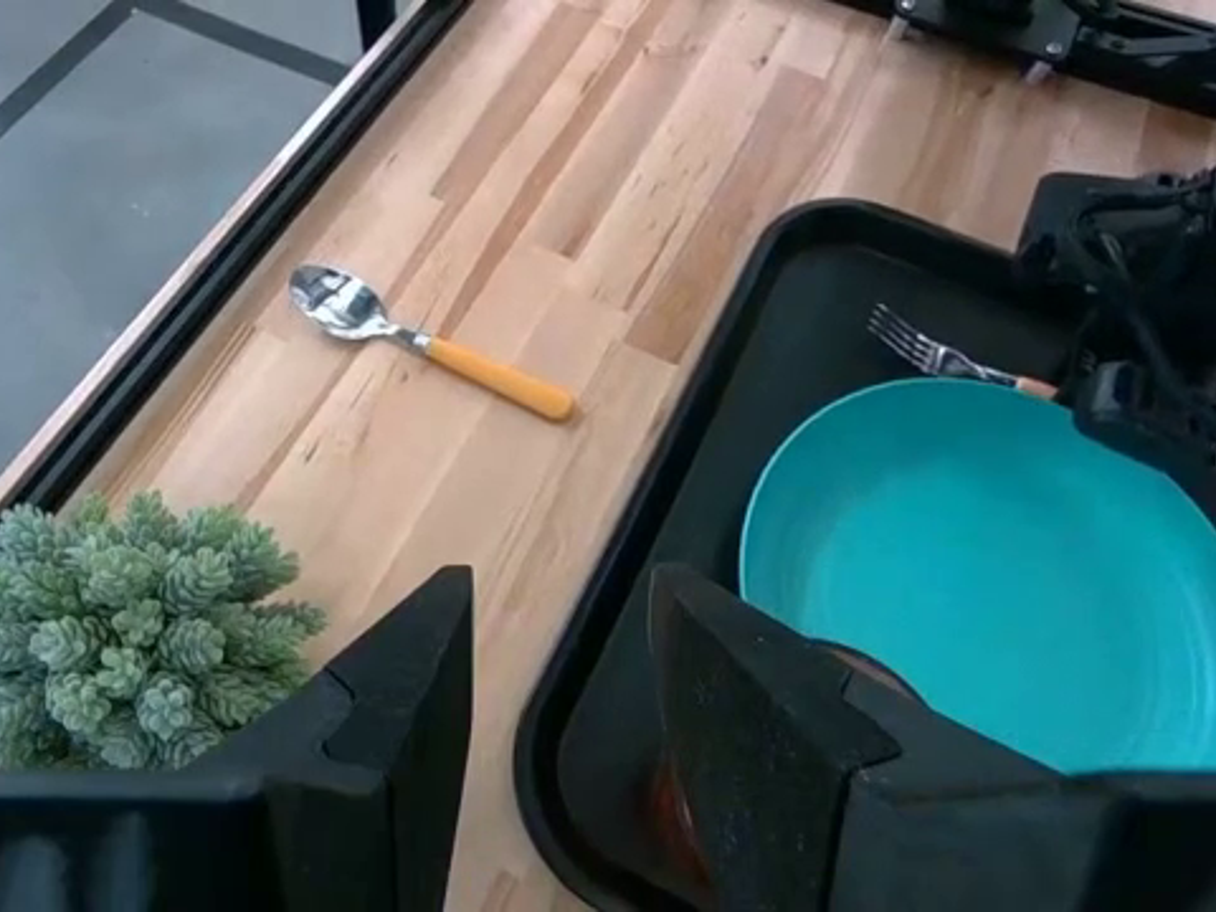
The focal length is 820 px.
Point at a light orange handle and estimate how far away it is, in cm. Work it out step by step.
Position in the image: (528, 391)
Edges: (432, 342), (570, 411)
Size in the image = √((570 - 432)² + (411 - 342)²) = 154 px
Actual size ≈ 9.6 cm
Depth = focal length · actual size / size in the image = 820 · 9.6 / 154 = 51.1 cm
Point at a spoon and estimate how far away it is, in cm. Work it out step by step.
Position in the image: (330, 295)
Edges: (292, 280), (566, 417)
Size in the image = √((566 - 292)² + (417 - 280)²) = 306 px
Actual size ≈ 19.2 cm
Depth = focal length · actual size / size in the image = 820 · 19.2 / 306 = 51.5 cm
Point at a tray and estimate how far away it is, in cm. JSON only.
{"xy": [849, 254], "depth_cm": 54.4}
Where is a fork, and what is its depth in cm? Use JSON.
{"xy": [938, 358], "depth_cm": 50.4}
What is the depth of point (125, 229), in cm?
169.0
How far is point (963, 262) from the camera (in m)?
0.524
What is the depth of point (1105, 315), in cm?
39.8
